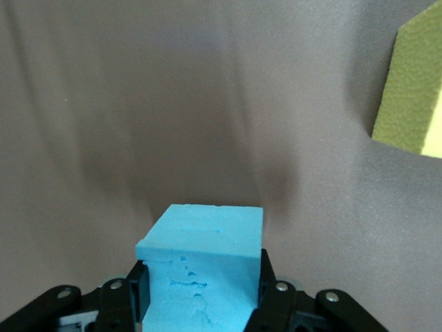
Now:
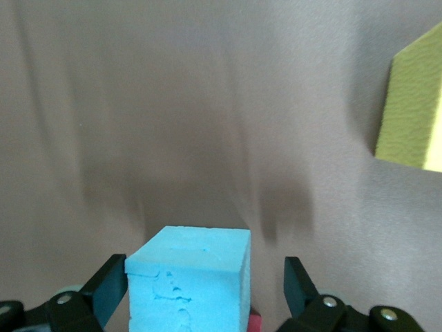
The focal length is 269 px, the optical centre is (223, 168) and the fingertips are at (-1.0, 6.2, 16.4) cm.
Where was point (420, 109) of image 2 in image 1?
[421, 89]
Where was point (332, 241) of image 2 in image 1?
[323, 223]
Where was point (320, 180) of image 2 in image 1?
[314, 161]
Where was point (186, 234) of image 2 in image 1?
[195, 213]
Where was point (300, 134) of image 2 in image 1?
[295, 113]
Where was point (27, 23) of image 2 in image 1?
out of view
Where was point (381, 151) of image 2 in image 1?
[378, 132]
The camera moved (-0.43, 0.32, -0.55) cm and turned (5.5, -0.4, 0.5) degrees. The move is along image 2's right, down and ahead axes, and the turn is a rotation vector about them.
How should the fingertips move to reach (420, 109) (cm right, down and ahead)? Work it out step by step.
Match in image 1: (421, 89)
Lens distortion: small
With the camera's turn undone = (421, 89) rotated by (-5.5, 0.4, -0.5) degrees = (419, 114)
Disparity in y = 114 - 109 = 5 px, too small to triangulate
Estimated depth ≈ 11.4 cm
Right of the camera ≈ 8.5 cm
Down from the camera ≈ -2.6 cm
Offset = (right, down, depth) - fingertips = (8.5, -2.6, 11.4) - (-1.0, 6.2, 16.4) = (9.5, -8.8, -5.0) cm
Would the fingertips close on that exact spot? no
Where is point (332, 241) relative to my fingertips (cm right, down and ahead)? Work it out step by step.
Match in image 1: (323, 223)
Lens distortion: small
With the camera's turn undone = (323, 223) rotated by (-5.5, 0.4, -0.5) degrees = (328, 250)
Disparity in y = 250 - 241 = 9 px, too small to triangulate
Estimated depth ≈ 17.1 cm
Right of the camera = (x - centre x) · depth / focal length = (332 - 223) · 17.1 / 269 = 6.9 cm
Down from the camera = (y - centre y) · depth / focal length = (241 - 168) · 17.1 / 269 = 4.6 cm
Offset = (right, down, depth) - fingertips = (6.9, 4.6, 17.1) - (-1.0, 6.2, 16.4) = (7.9, -1.6, 0.7) cm
Would the fingertips close on that exact spot? no
